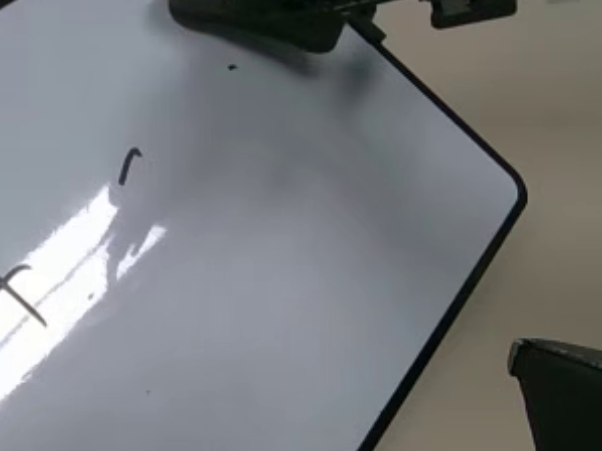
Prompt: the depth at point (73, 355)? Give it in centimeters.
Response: Approximately 22.3 centimeters.

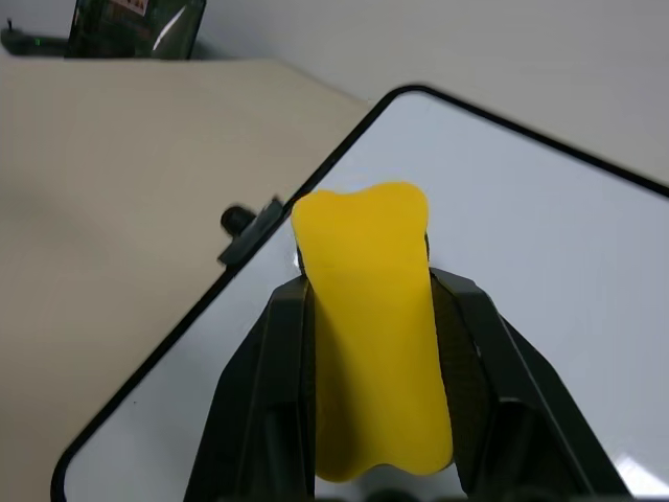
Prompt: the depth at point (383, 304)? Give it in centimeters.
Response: Approximately 9.3 centimeters.

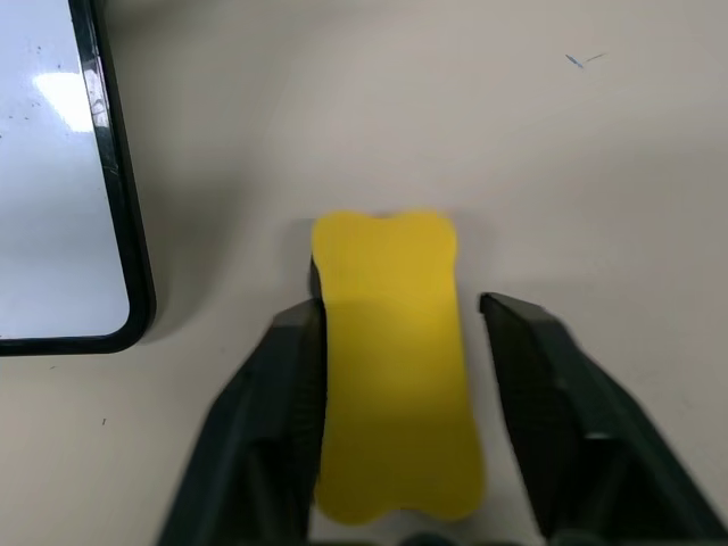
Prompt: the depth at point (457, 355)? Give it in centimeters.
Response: Approximately 9.6 centimeters.

